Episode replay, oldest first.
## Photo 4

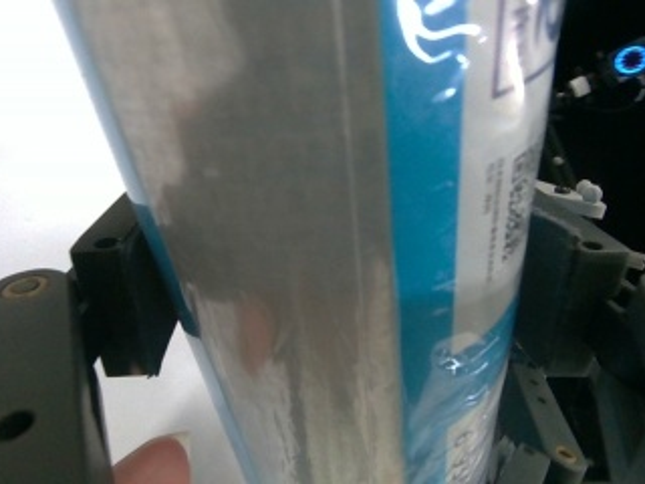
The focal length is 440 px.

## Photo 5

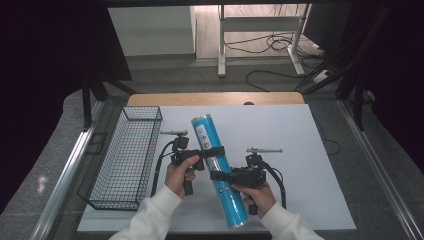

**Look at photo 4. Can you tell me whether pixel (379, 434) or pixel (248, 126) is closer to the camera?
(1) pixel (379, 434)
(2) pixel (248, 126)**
(2)

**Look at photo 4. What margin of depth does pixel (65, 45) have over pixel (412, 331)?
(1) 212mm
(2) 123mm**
(1)

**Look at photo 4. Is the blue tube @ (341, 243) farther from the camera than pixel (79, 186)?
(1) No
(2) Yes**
(1)

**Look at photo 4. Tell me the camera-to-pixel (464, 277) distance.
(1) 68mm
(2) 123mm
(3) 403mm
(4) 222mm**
(1)

